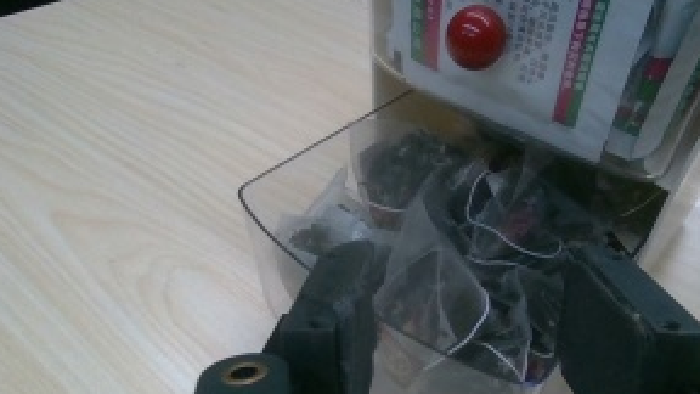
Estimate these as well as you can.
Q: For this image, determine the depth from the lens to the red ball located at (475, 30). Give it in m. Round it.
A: approximately 0.14 m
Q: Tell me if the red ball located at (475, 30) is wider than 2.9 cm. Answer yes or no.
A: no
